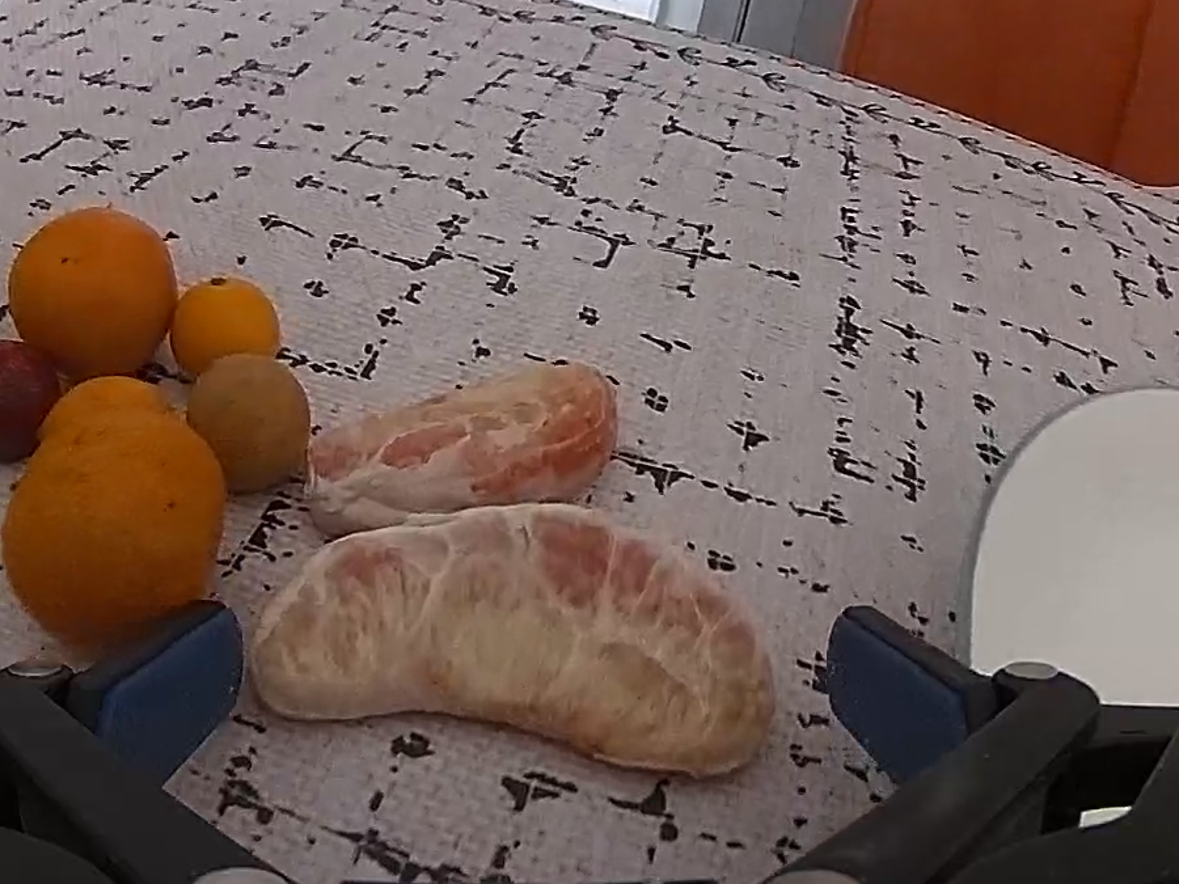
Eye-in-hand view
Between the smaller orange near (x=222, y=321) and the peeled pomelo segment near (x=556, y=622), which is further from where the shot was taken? smaller orange
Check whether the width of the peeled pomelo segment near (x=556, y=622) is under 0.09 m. yes
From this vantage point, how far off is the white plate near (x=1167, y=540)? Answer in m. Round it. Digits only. 0.19
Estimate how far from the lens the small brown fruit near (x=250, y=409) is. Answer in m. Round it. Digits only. 0.18
